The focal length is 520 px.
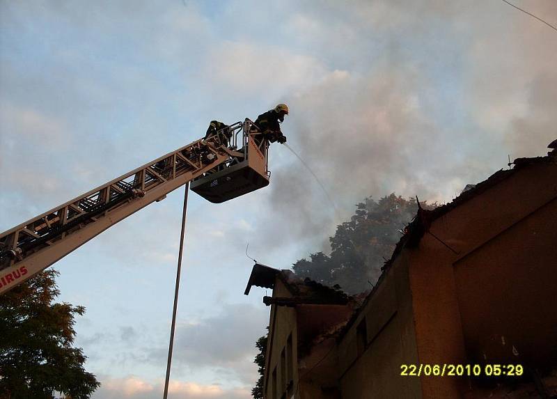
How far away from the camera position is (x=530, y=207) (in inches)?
316

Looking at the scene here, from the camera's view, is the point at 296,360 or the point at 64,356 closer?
the point at 296,360

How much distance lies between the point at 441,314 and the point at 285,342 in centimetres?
744

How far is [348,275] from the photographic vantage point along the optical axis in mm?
32156

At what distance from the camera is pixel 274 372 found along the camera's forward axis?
1641 centimetres

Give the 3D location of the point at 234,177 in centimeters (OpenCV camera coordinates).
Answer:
(-94, -47, 1130)

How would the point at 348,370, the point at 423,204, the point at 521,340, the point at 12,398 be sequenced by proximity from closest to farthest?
the point at 521,340 → the point at 348,370 → the point at 12,398 → the point at 423,204

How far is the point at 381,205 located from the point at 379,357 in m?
29.6

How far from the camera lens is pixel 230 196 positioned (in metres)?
11.7

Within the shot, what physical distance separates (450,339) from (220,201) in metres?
5.98

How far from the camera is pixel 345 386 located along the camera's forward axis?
11.0 metres

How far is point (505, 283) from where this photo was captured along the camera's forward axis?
7828 mm

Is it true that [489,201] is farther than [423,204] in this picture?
No

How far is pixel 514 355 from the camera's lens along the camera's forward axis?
7371 millimetres

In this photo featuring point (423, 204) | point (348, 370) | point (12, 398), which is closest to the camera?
point (348, 370)

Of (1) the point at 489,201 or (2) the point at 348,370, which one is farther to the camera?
(2) the point at 348,370

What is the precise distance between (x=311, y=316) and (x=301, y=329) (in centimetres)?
42

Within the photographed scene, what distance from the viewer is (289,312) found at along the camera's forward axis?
1374 cm

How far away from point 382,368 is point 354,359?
178 cm

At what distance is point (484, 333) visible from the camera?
25.3ft

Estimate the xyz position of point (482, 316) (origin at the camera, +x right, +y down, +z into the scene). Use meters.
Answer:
(3.07, 1.76, 7.83)

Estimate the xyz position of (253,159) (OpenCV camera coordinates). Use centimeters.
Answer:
(-55, -87, 1130)

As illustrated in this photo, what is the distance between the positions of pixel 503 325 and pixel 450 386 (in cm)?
123
